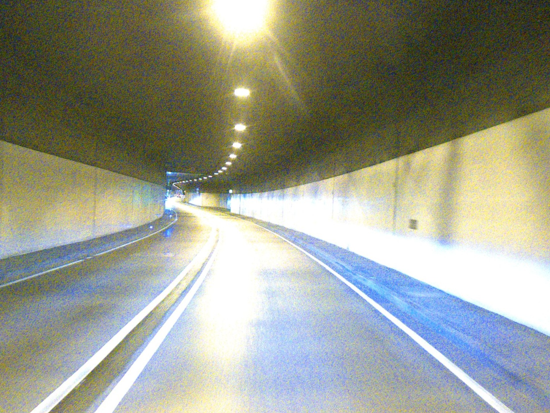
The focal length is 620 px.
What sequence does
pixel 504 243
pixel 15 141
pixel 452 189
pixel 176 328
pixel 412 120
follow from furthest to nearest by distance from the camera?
pixel 15 141 → pixel 412 120 → pixel 452 189 → pixel 504 243 → pixel 176 328

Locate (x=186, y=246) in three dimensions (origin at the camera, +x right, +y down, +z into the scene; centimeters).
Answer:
(-344, 148, 2411)

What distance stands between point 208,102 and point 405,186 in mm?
9023

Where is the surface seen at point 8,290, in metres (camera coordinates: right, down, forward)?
(-4.78, 1.44, 11.16)

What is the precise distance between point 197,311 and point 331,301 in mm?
2387

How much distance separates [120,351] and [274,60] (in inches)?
351

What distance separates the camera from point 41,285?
39.6 feet

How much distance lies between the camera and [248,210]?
237 feet

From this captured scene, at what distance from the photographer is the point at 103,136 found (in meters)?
25.6

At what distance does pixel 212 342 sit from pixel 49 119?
13.2 metres

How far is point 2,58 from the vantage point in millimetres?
14376

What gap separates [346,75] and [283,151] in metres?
23.4

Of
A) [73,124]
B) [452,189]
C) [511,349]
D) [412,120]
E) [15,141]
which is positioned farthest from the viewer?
[73,124]

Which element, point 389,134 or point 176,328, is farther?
point 389,134

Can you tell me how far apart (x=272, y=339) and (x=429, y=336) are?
6.50 feet

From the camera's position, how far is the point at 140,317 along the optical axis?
863 cm

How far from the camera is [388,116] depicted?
16774mm

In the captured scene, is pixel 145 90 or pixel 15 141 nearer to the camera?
pixel 15 141

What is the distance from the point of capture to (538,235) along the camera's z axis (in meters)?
7.78

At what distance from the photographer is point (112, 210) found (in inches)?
1112

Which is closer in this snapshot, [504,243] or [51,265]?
[504,243]

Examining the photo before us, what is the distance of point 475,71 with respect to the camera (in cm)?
1017

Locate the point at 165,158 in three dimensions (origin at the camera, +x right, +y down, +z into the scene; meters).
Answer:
(-8.76, -3.66, 49.33)
